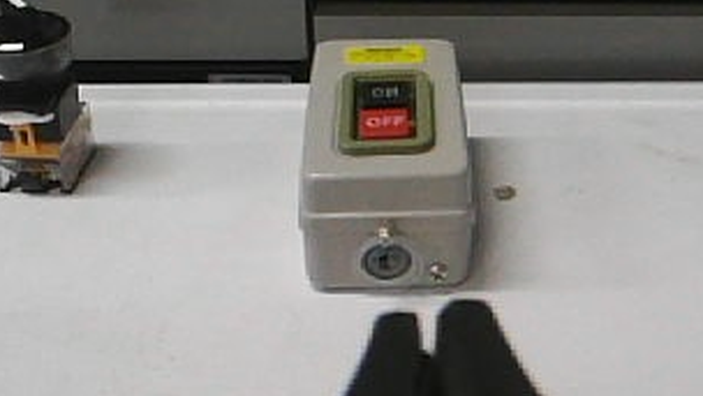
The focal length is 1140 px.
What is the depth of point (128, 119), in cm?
50.1
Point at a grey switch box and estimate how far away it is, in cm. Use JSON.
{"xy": [387, 211], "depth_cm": 37.8}
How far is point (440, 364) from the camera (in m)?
0.098
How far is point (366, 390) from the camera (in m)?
0.093
